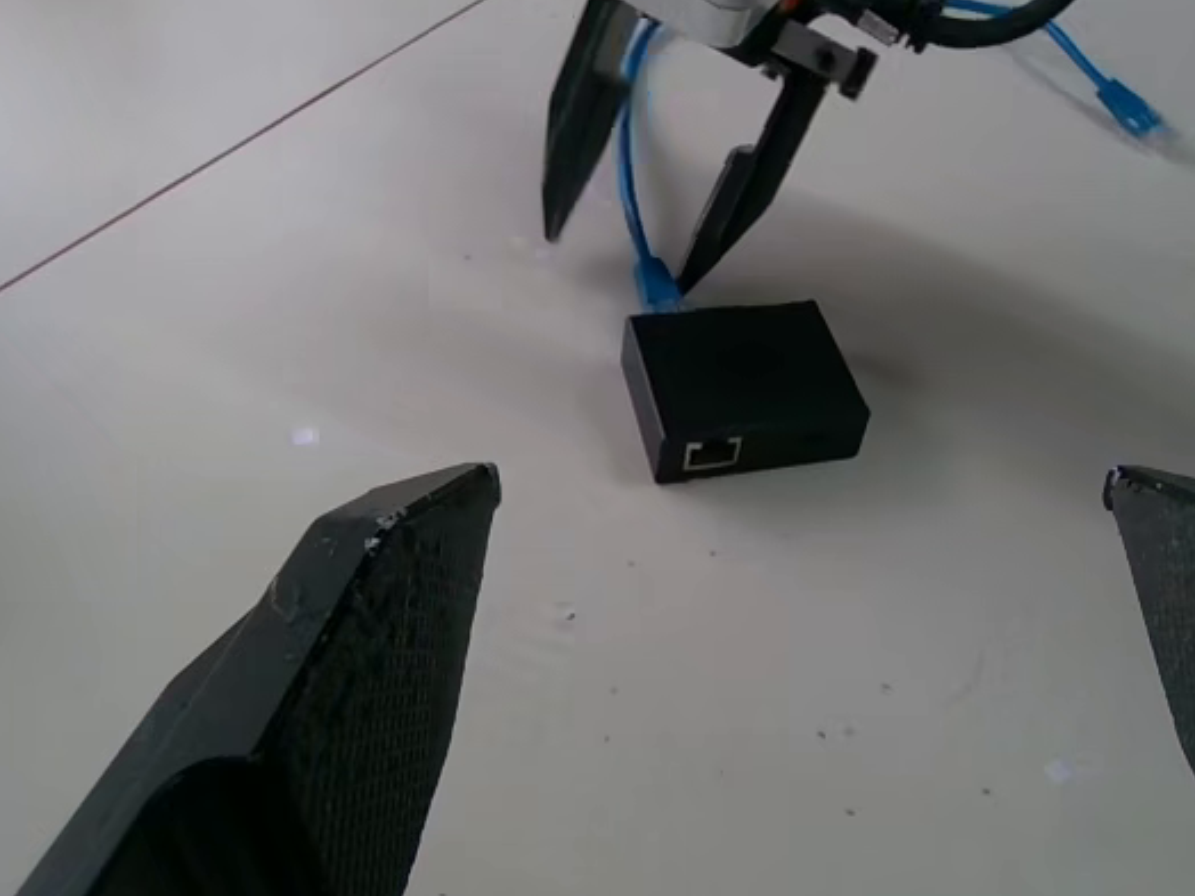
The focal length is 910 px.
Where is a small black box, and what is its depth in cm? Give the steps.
Location: (744, 386)
Edges: (633, 402), (847, 371)
Apparent span = sqrt((847 - 633)^2 + (402 - 371)^2) = 216 px
True span ≈ 5.4 cm
Depth = focal length * true span / apparent span = 910 * 5.4 / 216 = 22.8 cm
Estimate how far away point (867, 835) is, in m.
0.164
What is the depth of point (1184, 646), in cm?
8.6
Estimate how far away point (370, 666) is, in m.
0.069
